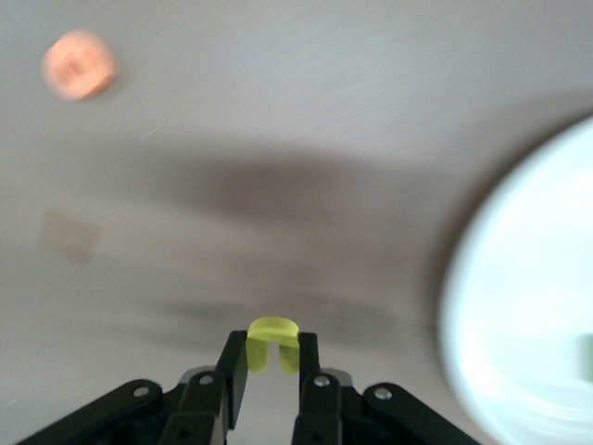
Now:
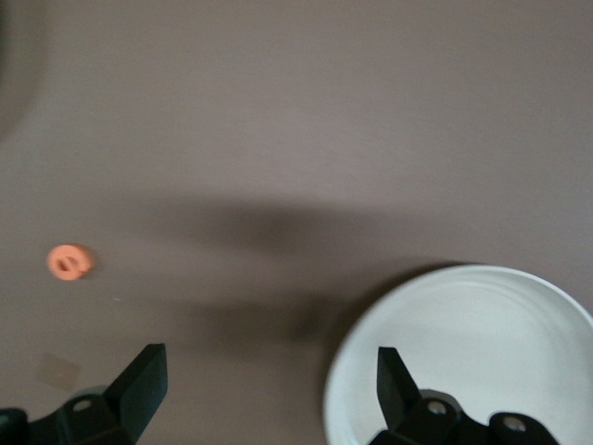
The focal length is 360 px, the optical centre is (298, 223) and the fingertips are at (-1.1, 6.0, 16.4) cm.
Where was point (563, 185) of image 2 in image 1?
out of view
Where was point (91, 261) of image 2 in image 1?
[109, 65]
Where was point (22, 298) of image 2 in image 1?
[12, 124]
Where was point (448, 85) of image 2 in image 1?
out of view
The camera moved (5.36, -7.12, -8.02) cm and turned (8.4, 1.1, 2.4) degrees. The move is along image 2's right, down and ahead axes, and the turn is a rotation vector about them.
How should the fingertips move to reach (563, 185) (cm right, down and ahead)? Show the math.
Same point in image 1: out of view, so can't triangulate
Estimated depth ≈ 25.0 cm
Right of the camera ≈ 18.7 cm
Down from the camera ≈ -2.7 cm
Offset = (right, down, depth) − fingertips = (18.7, -2.7, 25.0) − (-1.1, 6.0, 16.4) = (19.8, -8.7, 8.6) cm
Is that point where the fingertips would close? no
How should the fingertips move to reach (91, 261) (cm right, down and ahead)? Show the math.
Same point in image 1: (109, 65)
Lens distortion: small
With the camera's turn undone = (109, 65) rotated by (-8.4, -1.1, -2.4) degrees = (105, 131)
Shift in y = 131 − 261 = -130 px
Pixels from centre = 131 − 223 = -92 px
Depth = (focal length × move down − pixels from centre × move ahead) ÷ shift = (360 × (-7.12) − (-92) × (-8.02)) ÷ (-130) = (-2563.2 − 737.84) ÷ (-130) = -3301.04 ÷ (-130) = 25.4 cm
Right of the camera ≈ -14.8 cm
Down from the camera ≈ 2.7 cm
Offset = (right, down, depth) − fingertips = (-14.8, 2.7, 25.4) − (-1.1, 6.0, 16.4) = (-13.7, -3.3, 9.0) cm
Is that point where the fingertips would close? no
